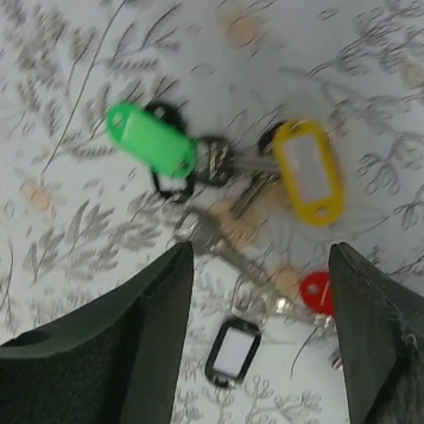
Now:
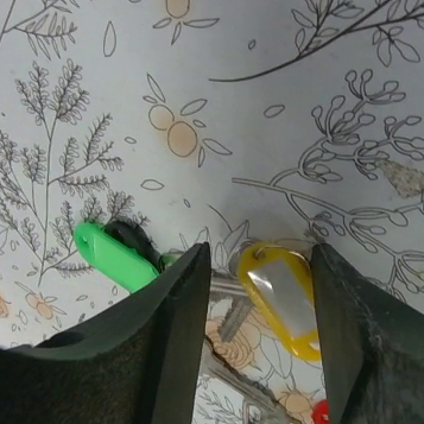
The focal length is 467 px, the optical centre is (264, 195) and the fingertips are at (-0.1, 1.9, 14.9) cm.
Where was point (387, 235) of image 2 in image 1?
[392, 119]
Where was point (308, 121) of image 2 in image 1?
[351, 25]
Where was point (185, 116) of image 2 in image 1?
[251, 12]
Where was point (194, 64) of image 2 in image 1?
out of view
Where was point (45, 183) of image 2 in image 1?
[89, 64]
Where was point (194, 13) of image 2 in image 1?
out of view
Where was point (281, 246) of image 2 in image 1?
[313, 122]
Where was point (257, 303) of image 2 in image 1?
[281, 173]
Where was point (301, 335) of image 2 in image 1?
[312, 202]
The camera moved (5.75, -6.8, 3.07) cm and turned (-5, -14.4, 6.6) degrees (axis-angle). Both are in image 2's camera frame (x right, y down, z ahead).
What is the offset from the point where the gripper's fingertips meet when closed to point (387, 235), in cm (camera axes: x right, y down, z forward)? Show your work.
In image 1: (392, 119)
Lens distortion: small
With the camera's turn undone = (392, 119) rotated by (5, 14.4, -6.6) degrees = (521, 42)
Parallax in y = 42 - 235 = -193 px
Pixels from centre = 42 - 195 = -153 px
Depth = (focal length × move down - pixels from centre × move ahead) / parallax = (467 × (-6.8) - (-153) × 3.07) / (-193) = (-3175.6 - (-469.71)) / (-193) = -2705.89 / (-193) = 14.0 cm
Right of the camera = (x - centre x) × depth / focal length = (387 - 264) × 14.0 / 467 = 3.7 cm
Down from the camera = (y - centre y) × depth / focal length = (235 - 195) × 14.0 / 467 = 1.2 cm
Offset = (right, down, depth) - fingertips = (3.7, 1.2, 14.0) - (-0.1, 1.9, 14.9) = (3.8, -0.7, -0.9) cm
Would the fingertips close on that exact spot? maybe
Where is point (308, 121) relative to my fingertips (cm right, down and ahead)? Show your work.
In image 1: (351, 25)
Lens distortion: small
With the camera's turn undone = (351, 25) rotated by (5, 14.4, -6.6) degrees = (461, -56)
Parallax in y = -56 - 121 = -177 px
Pixels from centre = -56 - 195 = -251 px
Depth = (focal length × move down - pixels from centre × move ahead) / parallax = (467 × (-6.8) - (-251) × 3.07) / (-177) = (-3175.6 - (-770.57)) / (-177) = -2405.03 / (-177) = 13.6 cm
Right of the camera = (x - centre x) × depth / focal length = (308 - 264) × 13.6 / 467 = 1.3 cm
Down from the camera = (y - centre y) × depth / focal length = (121 - 195) × 13.6 / 467 = -2.2 cm
Offset = (right, down, depth) - fingertips = (1.3, -2.2, 13.6) - (-0.1, 1.9, 14.9) = (1.4, -4.1, -1.3) cm
Would the fingertips close on that exact spot? no
